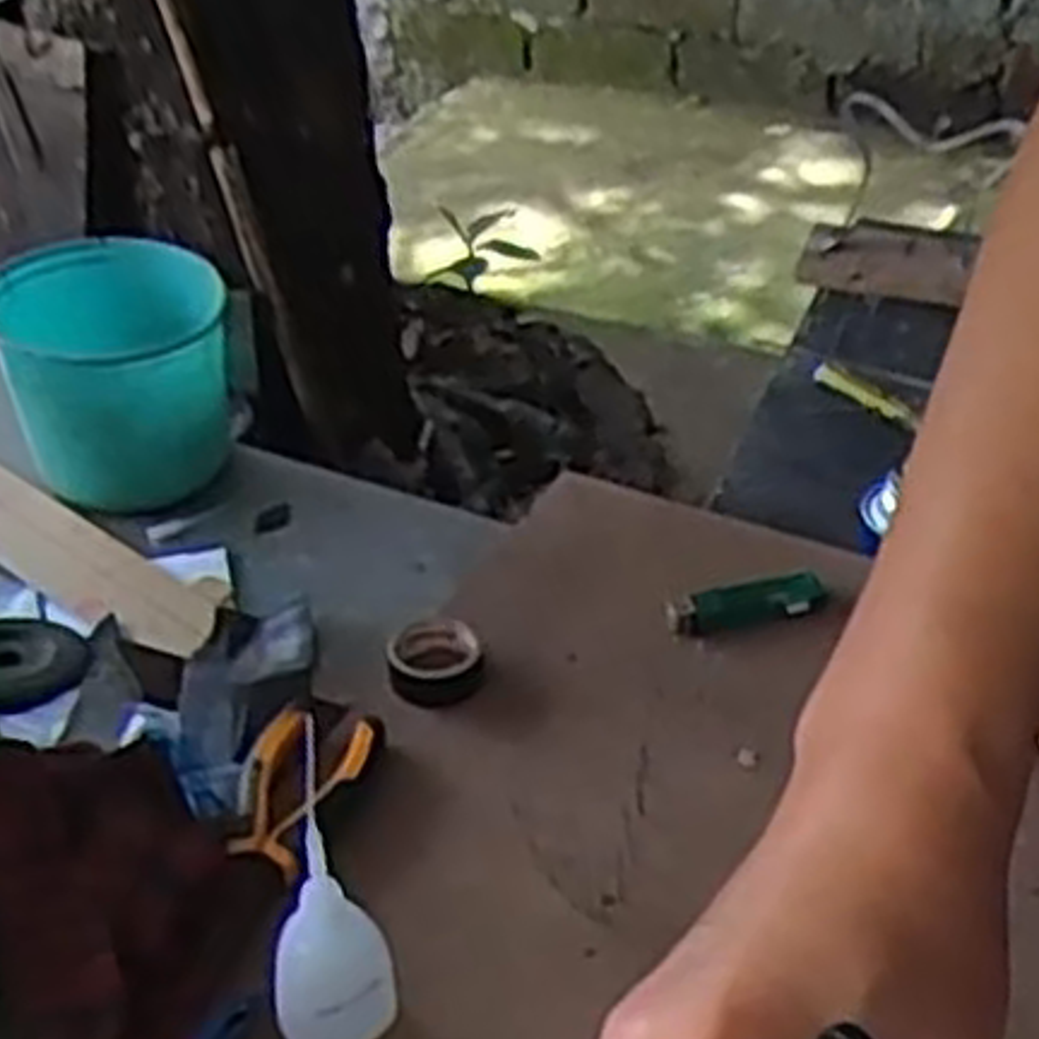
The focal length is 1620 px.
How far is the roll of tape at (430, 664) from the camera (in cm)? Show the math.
Edges: (386, 662), (486, 662)
Physical size ~ 4.7 cm
Apparent size = 486 - 386 = 100 px
Depth = focal length * physical size / apparent size = 1620 * 4.7 / 100 = 76.1 cm
